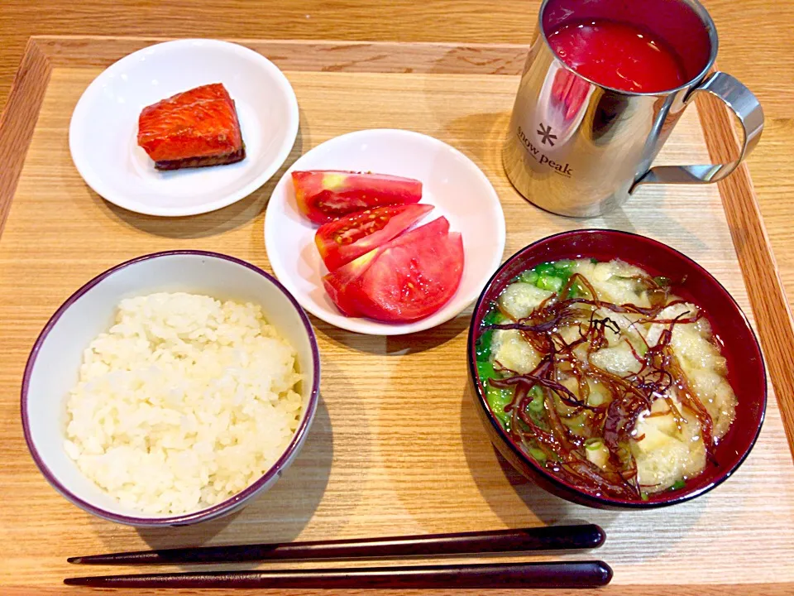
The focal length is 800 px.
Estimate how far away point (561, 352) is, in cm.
30.4
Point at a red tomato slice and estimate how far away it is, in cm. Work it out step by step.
Location: (401, 276)
Endpoints: (335, 301), (462, 252)
Span in the image = √((462 − 335)² + (301 − 252)²) = 136 px
Actual span ≈ 5.9 cm
Distance from the camera = focal length × actual span ÷ span in the image = 800 × 5.9 ÷ 136 = 34.7 cm
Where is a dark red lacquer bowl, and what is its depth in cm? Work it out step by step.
Location: (688, 289)
Endpoints: (509, 259), (753, 440)
Span in the image = √((753 − 509)² + (440 − 259)²) = 304 px
Actual span ≈ 11.7 cm
Distance from the camera = focal length × actual span ÷ span in the image = 800 × 11.7 ÷ 304 = 30.8 cm
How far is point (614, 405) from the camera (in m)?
0.291
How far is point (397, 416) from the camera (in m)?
0.334
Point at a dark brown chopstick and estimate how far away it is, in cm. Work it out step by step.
Location: (374, 578)
Endpoints: (64, 582), (609, 574)
Span in the image = √((609 − 64)² + (582 − 574)²) = 545 px
Actual span ≈ 20.1 cm
Distance from the camera = focal length × actual span ÷ span in the image = 800 × 20.1 ÷ 545 = 29.5 cm
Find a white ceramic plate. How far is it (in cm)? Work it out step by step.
Location: (438, 190)
Endpoints: (265, 242), (498, 199)
Span in the image = √((498 − 265)² + (242 − 199)²) = 237 px
Actual span ≈ 11.2 cm
Distance from the camera = focal length × actual span ÷ span in the image = 800 × 11.2 ÷ 237 = 37.8 cm
